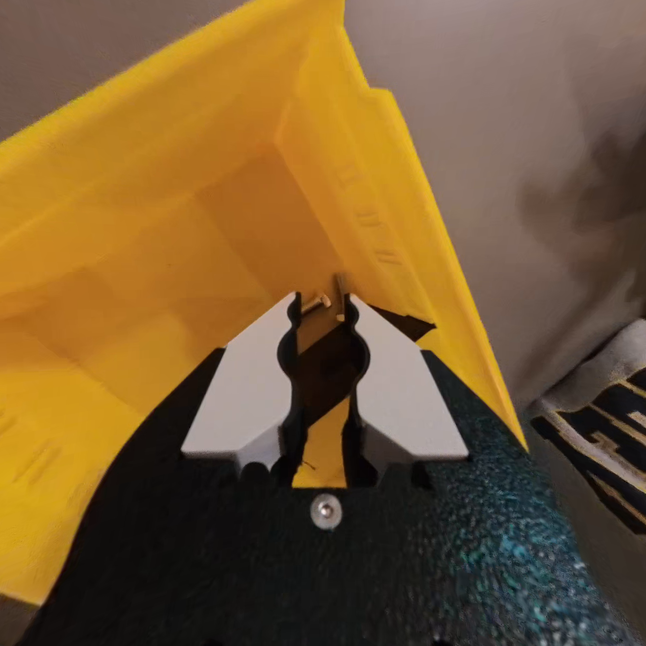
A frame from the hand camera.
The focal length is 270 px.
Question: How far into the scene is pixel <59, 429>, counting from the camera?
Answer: about 0.139 metres

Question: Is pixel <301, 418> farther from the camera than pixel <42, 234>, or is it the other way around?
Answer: pixel <301, 418>

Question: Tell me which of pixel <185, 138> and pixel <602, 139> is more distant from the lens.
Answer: pixel <602, 139>

